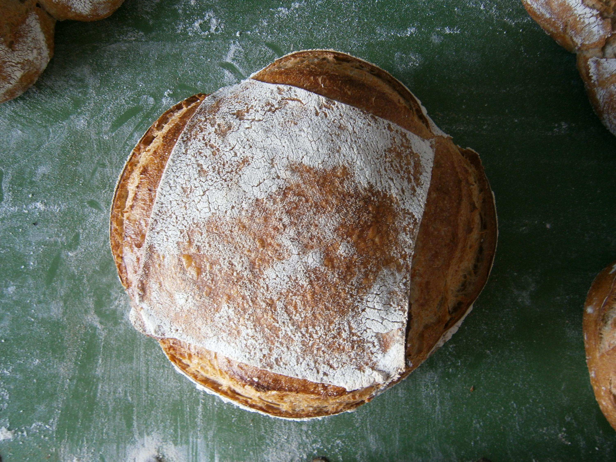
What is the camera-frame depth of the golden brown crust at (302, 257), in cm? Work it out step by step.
Edges: (109, 234), (497, 234)
Actual size parallel to the image plane ~ 29.0 cm
Size in the image = 497 - 109 = 388 px
Focal length ~ 460 px
Distance = focal length * actual size / size in the image = 460 * 29.0 / 388 = 34.4 cm
